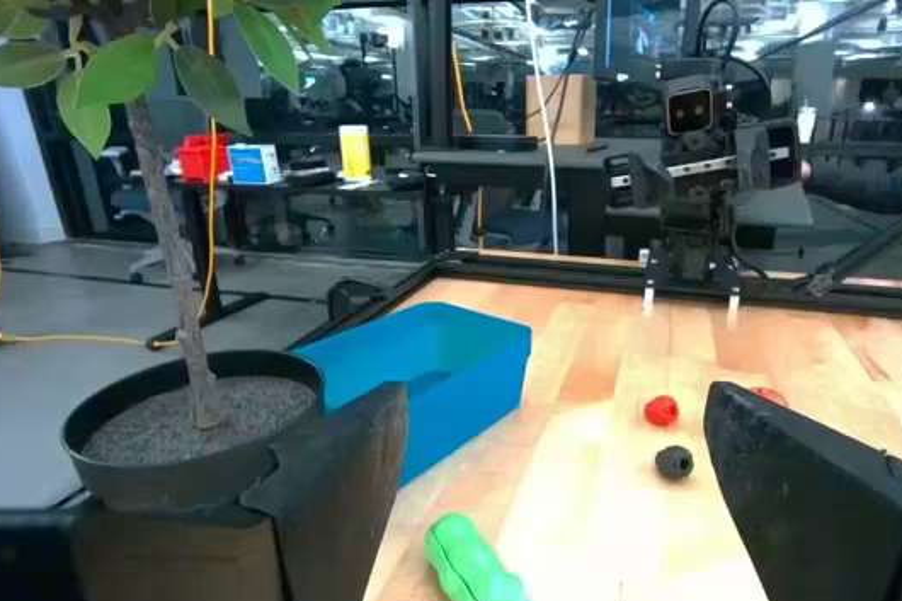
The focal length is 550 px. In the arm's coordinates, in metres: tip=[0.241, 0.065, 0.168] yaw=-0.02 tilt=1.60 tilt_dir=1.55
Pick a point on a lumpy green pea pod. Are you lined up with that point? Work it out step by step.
Lumpy green pea pod: pixel (484, 588)
Where the gripper would land if lowered vertically: below the picture
Error right in the picture ~ -0.020 m
Error up in the picture ~ 0.107 m
Picture right, in the arm's axes = (cos(yaw), sin(yaw)) = (cos(-0.02), sin(-0.02)) = (1.000, -0.020)
Picture up, in the arm's axes = (-sin(yaw), cos(yaw)) = (0.020, 1.000)
Move = error right * picture right + error up * picture up = -0.020 * (1.000, -0.020) + 0.107 * (0.020, 1.000) = (-0.018, 0.107) m
New position = tip + move = (0.241, 0.065) + (-0.018, 0.107) = (0.223, 0.172) m
Length of the move = sqrt((-0.018)**2 + 0.107**2) = 0.109 m
Lined up (within 0.02 m)? 0.109 >= 0.02, so no
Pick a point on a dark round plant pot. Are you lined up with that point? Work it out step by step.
Dark round plant pot: pixel (201, 482)
Where the gripper would land if lowered vertically: below the picture
Error right in the picture ~ -0.145 m
Error up in the picture ~ 0.106 m
Picture right, in the arm's axes = (cos(yaw), sin(yaw)) = (cos(-0.02), sin(-0.02)) = (1.000, -0.020)
Picture up, in the arm's axes = (-sin(yaw), cos(yaw)) = (0.020, 1.000)
Move = error right * picture right + error up * picture up = -0.145 * (1.000, -0.020) + 0.106 * (0.020, 1.000) = (-0.143, 0.109) m
New position = tip + move = (0.241, 0.065) + (-0.143, 0.109) = (0.098, 0.174) m
Length of the move = sqrt((-0.143)**2 + 0.109**2) = 0.180 m
Lined up (within 0.02 m)? 0.180 >= 0.02, so no
